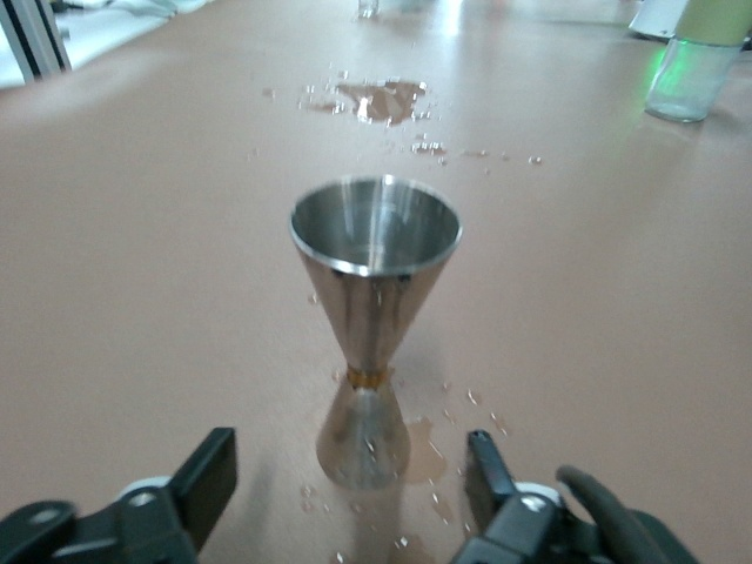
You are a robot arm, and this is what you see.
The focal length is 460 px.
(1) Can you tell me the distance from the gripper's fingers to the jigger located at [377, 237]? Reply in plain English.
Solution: Distance from the claw tips to the jigger located at [377, 237] is estimated at 3.2 in.
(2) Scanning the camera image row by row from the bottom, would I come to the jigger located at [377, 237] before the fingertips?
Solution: No.
